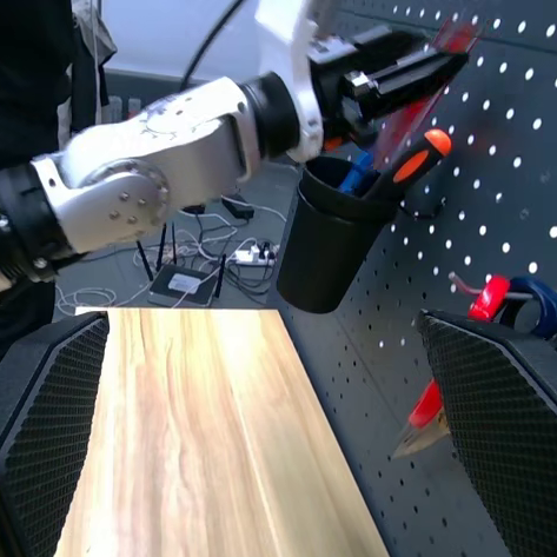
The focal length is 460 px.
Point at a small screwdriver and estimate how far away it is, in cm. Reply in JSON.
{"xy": [425, 153], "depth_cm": 31.0}
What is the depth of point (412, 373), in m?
0.376
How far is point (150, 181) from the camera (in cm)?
23.7
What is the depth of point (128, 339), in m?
0.572
